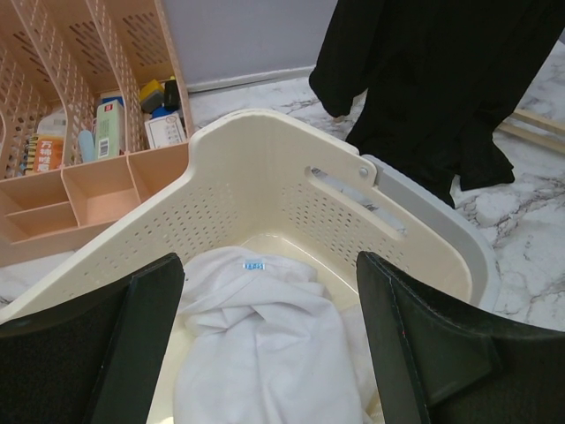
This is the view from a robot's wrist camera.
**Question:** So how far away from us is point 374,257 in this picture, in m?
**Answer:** Maybe 0.132 metres.

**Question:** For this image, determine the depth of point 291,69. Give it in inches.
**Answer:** Point 291,69 sits about 27.1 inches away.

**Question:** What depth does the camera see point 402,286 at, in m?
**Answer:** The depth is 0.100 metres.

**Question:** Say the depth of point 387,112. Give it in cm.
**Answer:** Around 48.6 centimetres.

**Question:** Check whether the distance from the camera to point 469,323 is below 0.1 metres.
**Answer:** yes

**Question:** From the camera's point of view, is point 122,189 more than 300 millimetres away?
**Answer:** yes

